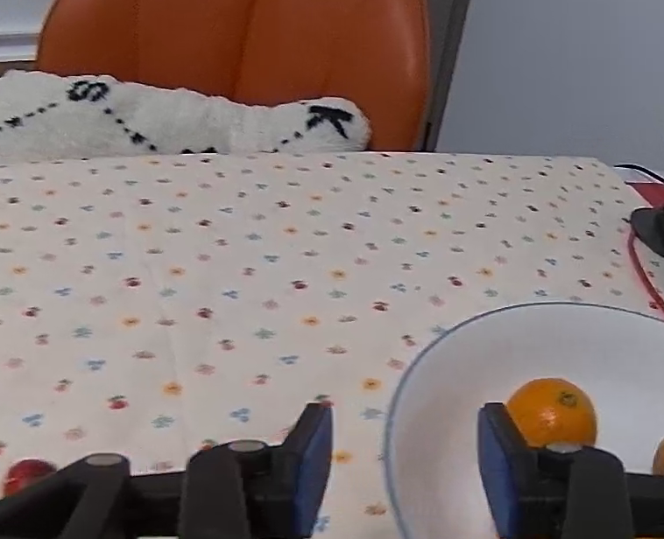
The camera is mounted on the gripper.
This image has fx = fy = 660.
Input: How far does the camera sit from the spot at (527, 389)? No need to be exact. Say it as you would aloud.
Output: two hundred fifty millimetres
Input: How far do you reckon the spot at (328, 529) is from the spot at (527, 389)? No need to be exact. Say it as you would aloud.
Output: ninety-six millimetres
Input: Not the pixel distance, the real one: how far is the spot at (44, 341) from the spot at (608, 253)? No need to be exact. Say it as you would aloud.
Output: three hundred sixty-four millimetres
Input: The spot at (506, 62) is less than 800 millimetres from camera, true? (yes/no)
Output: no
